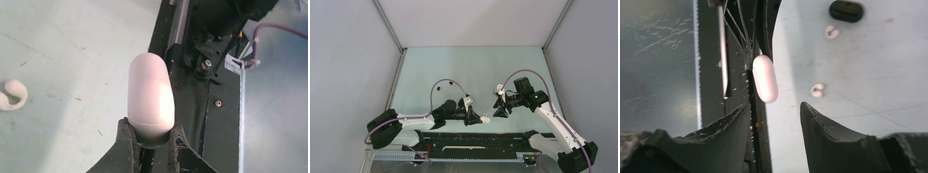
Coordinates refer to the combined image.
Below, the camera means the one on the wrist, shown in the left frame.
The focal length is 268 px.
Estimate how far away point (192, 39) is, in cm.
37.2
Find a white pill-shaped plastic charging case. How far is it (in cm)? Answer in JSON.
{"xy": [150, 92], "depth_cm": 13.1}
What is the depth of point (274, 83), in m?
0.46
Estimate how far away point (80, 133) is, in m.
0.25
